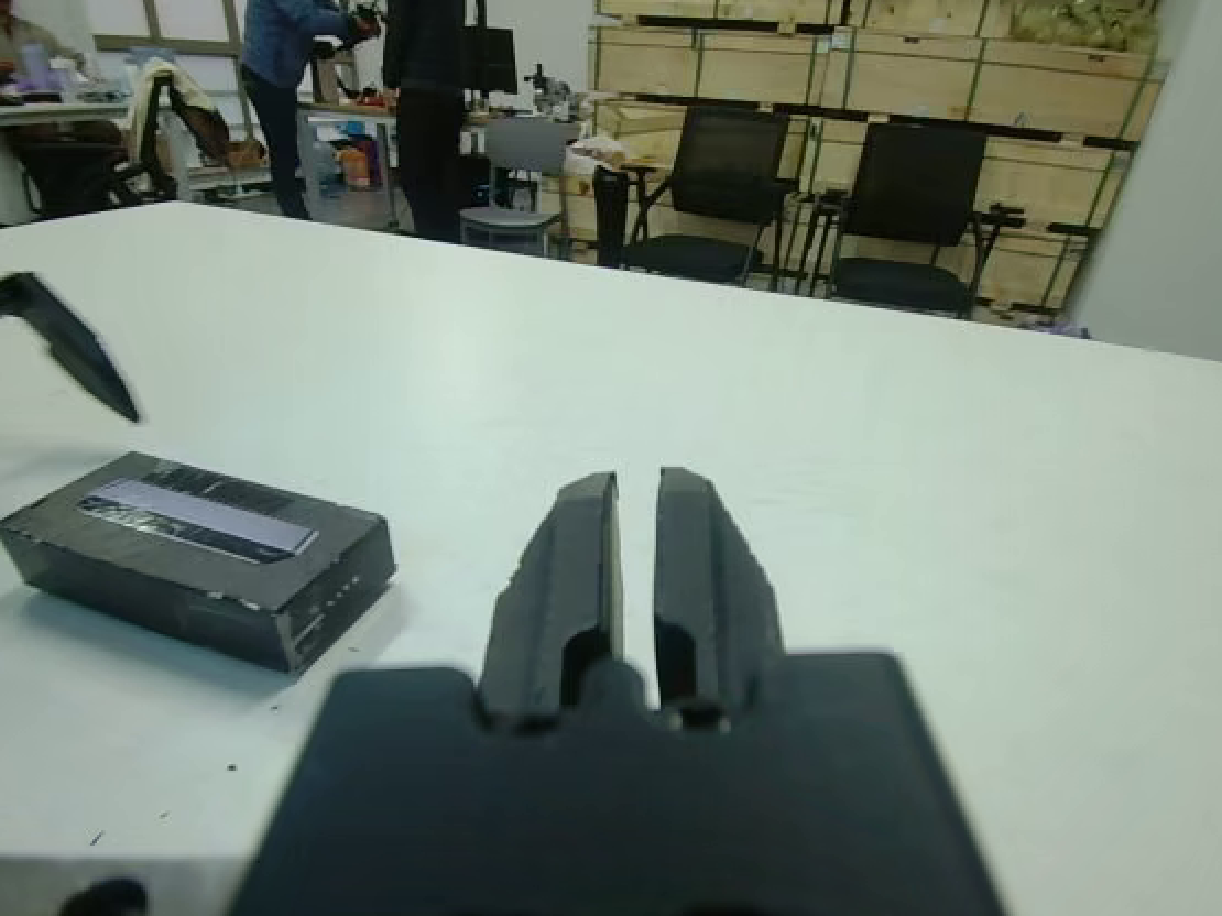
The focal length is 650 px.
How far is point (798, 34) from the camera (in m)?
2.37
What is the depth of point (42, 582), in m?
0.22
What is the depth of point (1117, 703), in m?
0.23
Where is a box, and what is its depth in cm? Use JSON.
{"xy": [243, 569], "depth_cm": 20.4}
